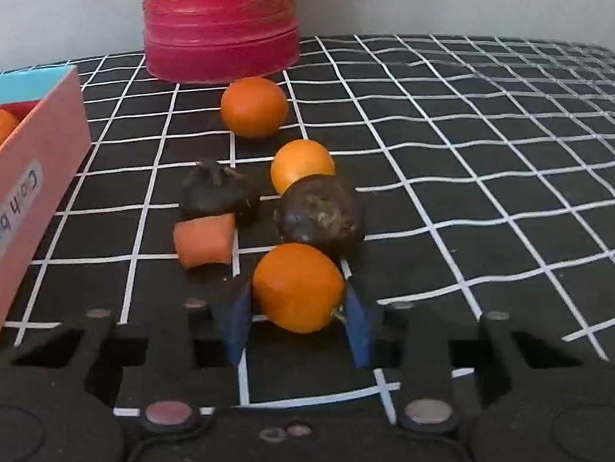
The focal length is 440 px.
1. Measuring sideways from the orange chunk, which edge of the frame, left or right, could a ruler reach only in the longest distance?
right
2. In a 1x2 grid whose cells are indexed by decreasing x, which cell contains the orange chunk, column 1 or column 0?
column 1
